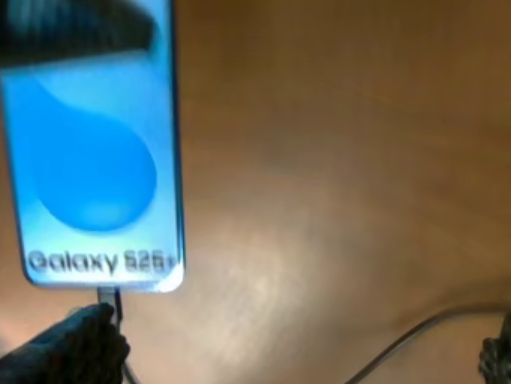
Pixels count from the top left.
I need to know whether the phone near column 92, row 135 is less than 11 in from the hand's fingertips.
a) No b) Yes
b

